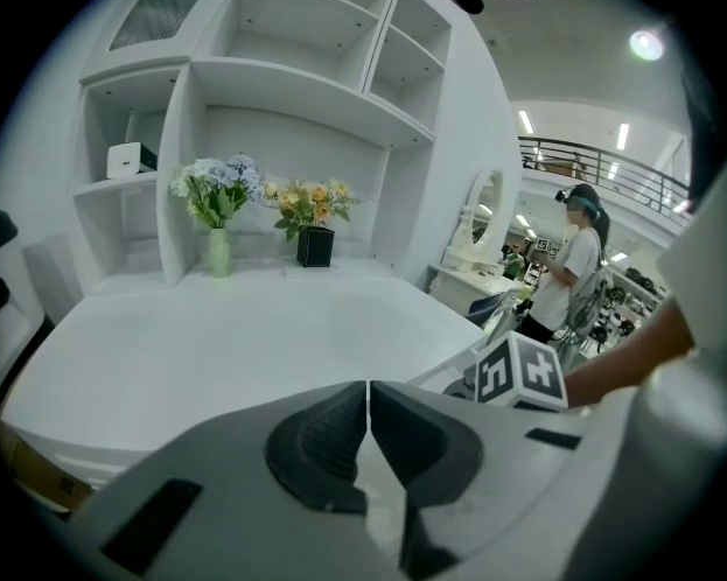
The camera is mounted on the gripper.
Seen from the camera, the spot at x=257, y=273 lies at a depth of 0.46 m.
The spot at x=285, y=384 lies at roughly 0.18 m from the camera.
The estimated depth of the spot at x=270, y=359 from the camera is 0.21 m.
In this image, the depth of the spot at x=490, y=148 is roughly 0.93 m.
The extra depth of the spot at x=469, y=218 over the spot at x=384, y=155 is 0.43 m.
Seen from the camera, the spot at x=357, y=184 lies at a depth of 0.66 m.
